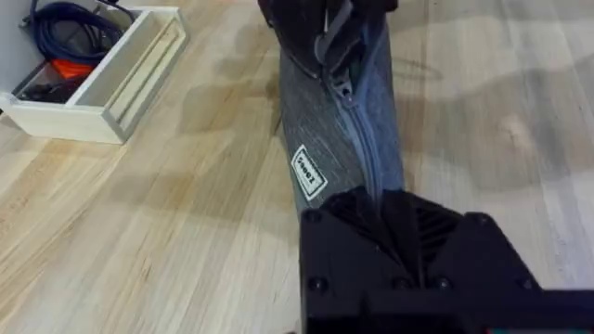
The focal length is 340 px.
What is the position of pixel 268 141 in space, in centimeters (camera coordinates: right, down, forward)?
(-2.4, -2.7, 31.9)

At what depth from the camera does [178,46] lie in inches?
16.23

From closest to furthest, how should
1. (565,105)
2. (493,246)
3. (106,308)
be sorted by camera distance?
(493,246) < (106,308) < (565,105)

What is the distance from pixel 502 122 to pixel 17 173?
0.458 meters

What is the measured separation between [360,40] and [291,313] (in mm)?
179

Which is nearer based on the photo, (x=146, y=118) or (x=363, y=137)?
(x=363, y=137)

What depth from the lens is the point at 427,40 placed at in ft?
1.283

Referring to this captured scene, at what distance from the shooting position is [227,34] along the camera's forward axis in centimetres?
43.4

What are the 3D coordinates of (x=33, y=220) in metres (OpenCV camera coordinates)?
(-0.223, 0.043, 0.289)

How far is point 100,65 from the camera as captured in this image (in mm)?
344

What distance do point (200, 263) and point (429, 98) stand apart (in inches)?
10.24

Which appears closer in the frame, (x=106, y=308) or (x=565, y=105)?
(x=106, y=308)

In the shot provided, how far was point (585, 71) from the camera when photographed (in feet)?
1.110

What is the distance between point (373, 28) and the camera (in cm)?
20.2

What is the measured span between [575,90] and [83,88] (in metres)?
0.472

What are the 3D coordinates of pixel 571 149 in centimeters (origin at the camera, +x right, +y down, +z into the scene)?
(23.3, -1.7, 28.4)

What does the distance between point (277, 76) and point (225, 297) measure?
0.783ft

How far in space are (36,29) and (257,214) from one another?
0.963ft

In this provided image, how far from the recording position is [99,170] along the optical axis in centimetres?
31.7

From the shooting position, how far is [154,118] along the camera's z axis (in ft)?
1.155

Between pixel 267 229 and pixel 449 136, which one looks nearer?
pixel 267 229

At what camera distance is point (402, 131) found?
1.024 ft

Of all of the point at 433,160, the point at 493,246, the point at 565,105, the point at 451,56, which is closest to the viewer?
the point at 493,246
